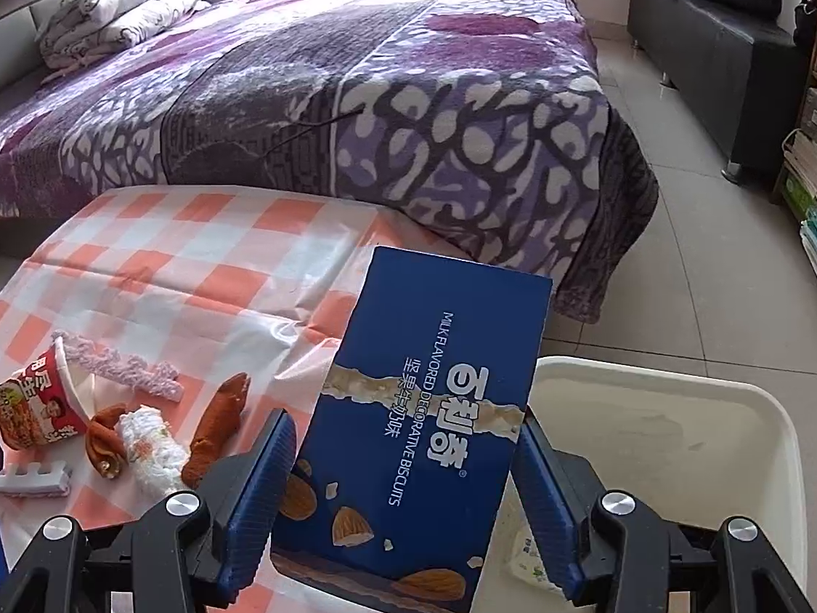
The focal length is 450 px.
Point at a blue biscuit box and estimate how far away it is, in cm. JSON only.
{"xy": [401, 473], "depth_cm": 10.5}
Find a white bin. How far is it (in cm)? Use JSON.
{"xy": [703, 450], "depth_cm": 29.0}
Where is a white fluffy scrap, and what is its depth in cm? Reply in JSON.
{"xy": [155, 454], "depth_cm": 22.9}
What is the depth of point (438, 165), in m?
0.42
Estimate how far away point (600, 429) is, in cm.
31.0
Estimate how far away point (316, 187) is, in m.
0.48
